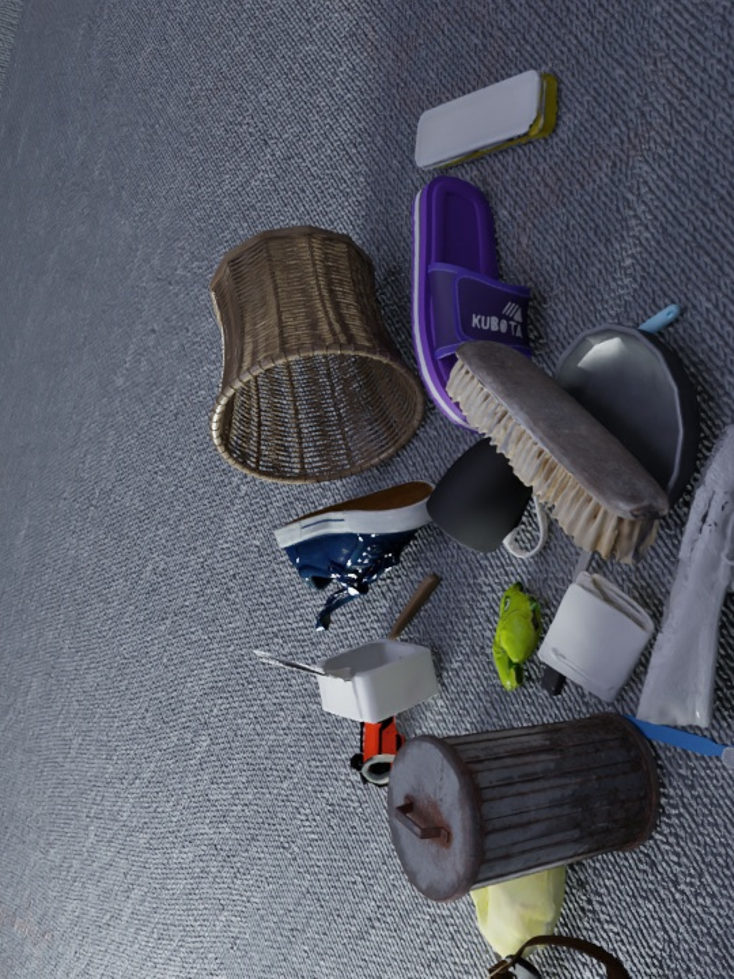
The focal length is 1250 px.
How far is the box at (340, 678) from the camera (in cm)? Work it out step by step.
Edge pixels: (267, 663), (429, 648)
Real size across the line of sight ≈ 16.9 cm
Size in pixels = √((429 − 267)² + (663 − 648)²) = 163 px
Distance from the camera = focal length × real size ÷ size in pixels = 1250 × 16.9 ÷ 163 = 129.6 cm
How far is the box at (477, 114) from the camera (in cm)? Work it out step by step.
Edge pixels: (415, 142), (557, 97)
Real size across the line of sight ≈ 15.1 cm
Size in pixels = √((557 − 415)² + (142 − 97)²) = 149 px
Distance from the camera = focal length × real size ÷ size in pixels = 1250 × 15.1 ÷ 149 = 126.7 cm
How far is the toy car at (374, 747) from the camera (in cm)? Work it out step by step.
Edge pixels: (390, 717), (366, 783)
Real size across the line of sight ≈ 7.7 cm
Size in pixels = √((390 − 366)² + (783 − 717)²) = 70 px
Distance from the camera = focal length × real size ÷ size in pixels = 1250 × 7.7 ÷ 70 = 137.5 cm
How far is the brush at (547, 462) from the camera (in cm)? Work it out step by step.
Edge pixels: (462, 344), (646, 546)
Real size across the line of sight ≈ 22.9 cm
Size in pixels = √((646 − 462)² + (546 − 344)²) = 273 px
Distance from the camera = focal length × real size ÷ size in pixels = 1250 × 22.9 ÷ 273 = 104.9 cm
